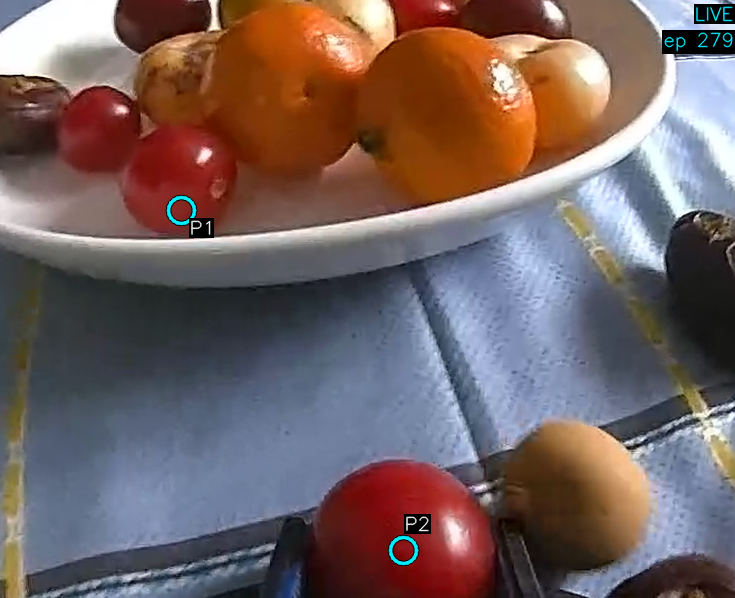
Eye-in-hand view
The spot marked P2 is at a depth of 9.8 cm.
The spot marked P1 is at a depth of 16.6 cm.
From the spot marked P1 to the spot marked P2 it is 10.5 cm.
